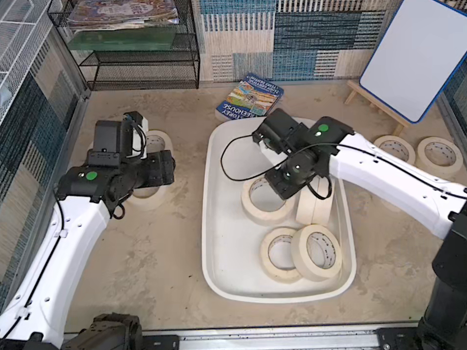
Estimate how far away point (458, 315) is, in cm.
57.5
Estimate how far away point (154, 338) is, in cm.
76.2
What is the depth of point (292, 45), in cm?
117.1
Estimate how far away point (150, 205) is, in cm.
94.9
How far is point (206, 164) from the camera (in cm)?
93.4
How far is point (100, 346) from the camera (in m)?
0.557
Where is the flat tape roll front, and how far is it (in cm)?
(279, 274), 81.9 cm
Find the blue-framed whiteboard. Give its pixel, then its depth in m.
(425, 39), 0.867 m
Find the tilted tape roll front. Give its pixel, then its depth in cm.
(316, 253), 87.5 cm
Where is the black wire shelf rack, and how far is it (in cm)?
(156, 48), 95.5 cm
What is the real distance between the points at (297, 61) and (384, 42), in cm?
28.3
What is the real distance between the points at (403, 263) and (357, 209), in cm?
15.8
